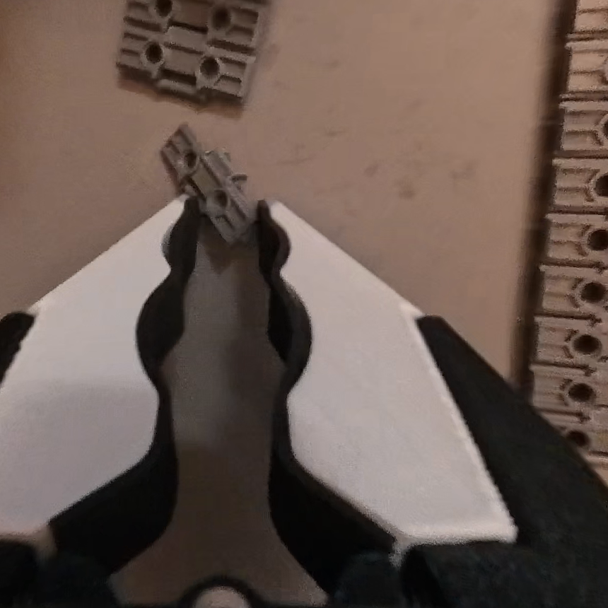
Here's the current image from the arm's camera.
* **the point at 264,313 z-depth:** 6 inches
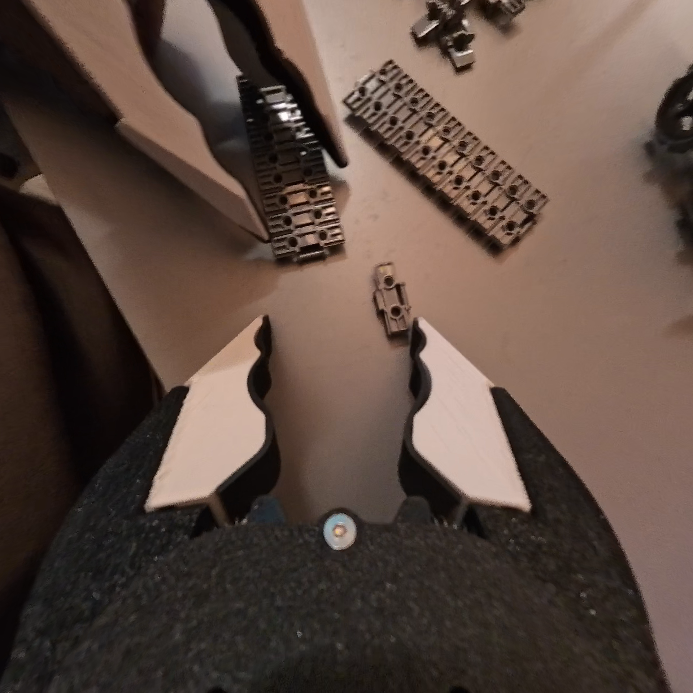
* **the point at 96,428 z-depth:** 7 inches
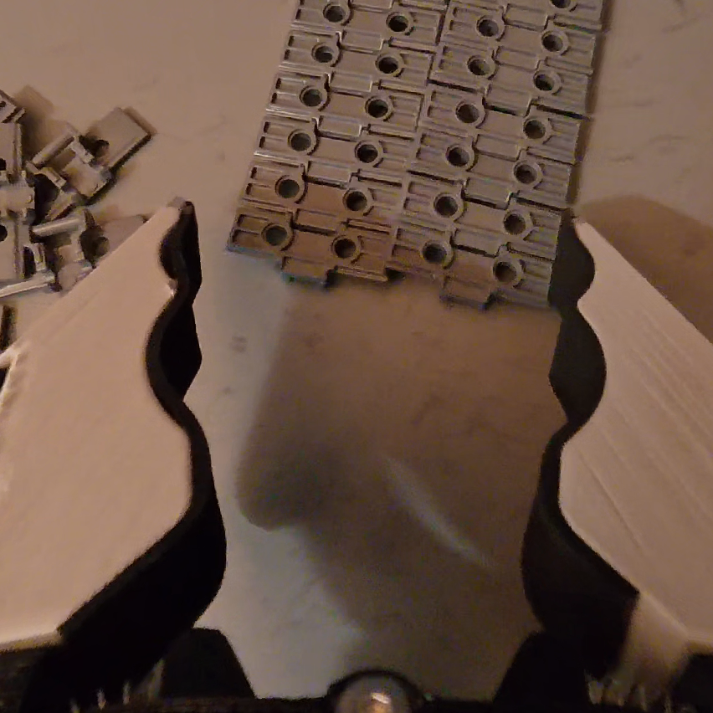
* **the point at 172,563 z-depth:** 3 inches
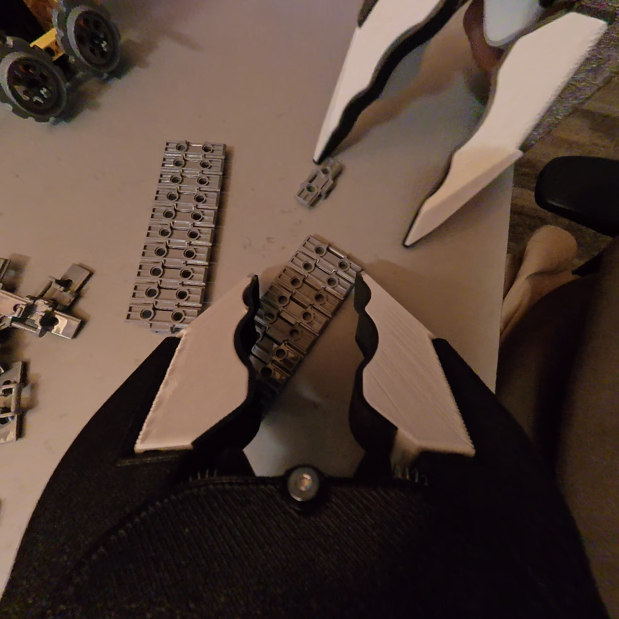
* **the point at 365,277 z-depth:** 5 inches
